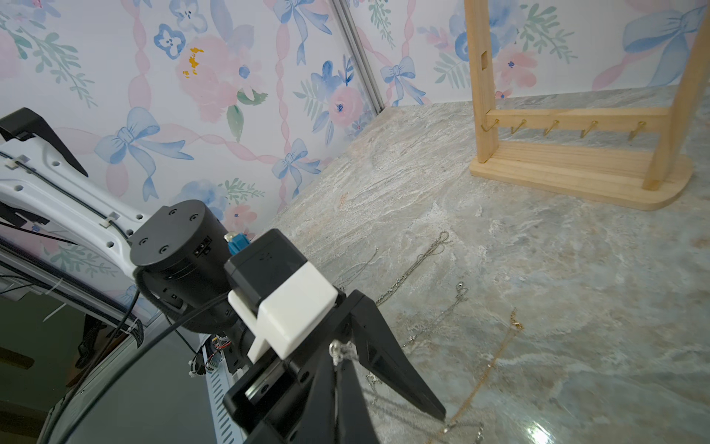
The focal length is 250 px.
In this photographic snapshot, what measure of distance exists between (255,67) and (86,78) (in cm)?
36.1

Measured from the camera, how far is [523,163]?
421 millimetres

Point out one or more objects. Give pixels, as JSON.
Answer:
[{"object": "silver necklace", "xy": [337, 348]}]

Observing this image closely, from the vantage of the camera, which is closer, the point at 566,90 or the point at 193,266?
the point at 193,266

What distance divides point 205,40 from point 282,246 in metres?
0.709

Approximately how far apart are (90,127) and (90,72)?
0.340ft

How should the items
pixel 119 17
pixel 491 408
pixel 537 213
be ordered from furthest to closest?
pixel 119 17
pixel 537 213
pixel 491 408

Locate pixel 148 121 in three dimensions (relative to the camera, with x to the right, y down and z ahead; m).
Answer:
(-0.451, -0.223, 0.588)

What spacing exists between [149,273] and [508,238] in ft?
1.398

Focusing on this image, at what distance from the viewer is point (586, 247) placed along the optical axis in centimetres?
30.8

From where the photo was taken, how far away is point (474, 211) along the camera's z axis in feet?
1.385

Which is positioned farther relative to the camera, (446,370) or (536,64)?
(536,64)

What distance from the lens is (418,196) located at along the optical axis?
1.685 ft

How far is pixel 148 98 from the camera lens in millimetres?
576

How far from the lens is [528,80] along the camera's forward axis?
0.552 metres

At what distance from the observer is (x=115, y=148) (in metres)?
0.569

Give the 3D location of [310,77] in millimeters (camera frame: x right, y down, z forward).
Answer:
(-91, -428, 791)

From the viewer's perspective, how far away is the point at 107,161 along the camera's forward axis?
0.568m
